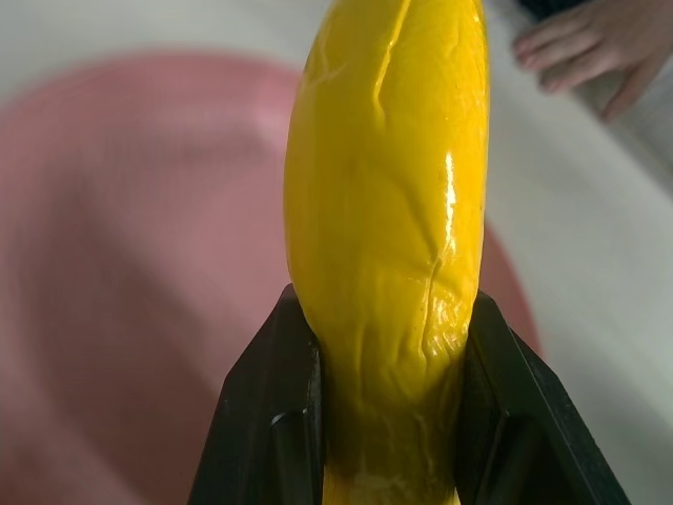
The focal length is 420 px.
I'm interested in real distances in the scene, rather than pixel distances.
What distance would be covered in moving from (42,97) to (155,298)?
7.6 centimetres

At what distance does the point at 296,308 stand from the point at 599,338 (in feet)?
0.797

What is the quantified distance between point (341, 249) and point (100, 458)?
0.290 ft

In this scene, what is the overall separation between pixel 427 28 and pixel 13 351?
0.386 ft

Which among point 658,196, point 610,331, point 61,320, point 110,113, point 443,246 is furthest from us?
point 658,196

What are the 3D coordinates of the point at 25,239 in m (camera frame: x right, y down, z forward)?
(-0.087, -0.004, 0.114)

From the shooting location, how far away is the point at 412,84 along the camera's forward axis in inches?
2.35

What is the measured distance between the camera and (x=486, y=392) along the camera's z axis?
2.32 inches

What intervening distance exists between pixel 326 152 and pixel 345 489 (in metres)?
0.056

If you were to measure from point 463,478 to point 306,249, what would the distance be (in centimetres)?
4.4

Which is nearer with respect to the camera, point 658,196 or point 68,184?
point 68,184

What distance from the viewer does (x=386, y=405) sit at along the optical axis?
0.063 metres

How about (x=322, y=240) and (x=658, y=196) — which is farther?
(x=658, y=196)

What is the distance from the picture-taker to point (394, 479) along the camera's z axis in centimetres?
6.6

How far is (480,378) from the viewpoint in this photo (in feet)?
0.199

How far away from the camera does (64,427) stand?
0.332ft

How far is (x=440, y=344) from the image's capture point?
0.061 m

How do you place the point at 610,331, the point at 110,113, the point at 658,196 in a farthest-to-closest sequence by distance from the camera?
the point at 658,196, the point at 610,331, the point at 110,113

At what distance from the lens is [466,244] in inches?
2.45

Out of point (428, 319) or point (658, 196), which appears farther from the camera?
point (658, 196)

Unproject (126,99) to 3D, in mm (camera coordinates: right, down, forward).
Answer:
(-73, -53, 142)

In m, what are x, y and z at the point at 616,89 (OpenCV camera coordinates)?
(0.296, -0.174, 0.433)

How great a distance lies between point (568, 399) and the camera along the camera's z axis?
6.0 cm
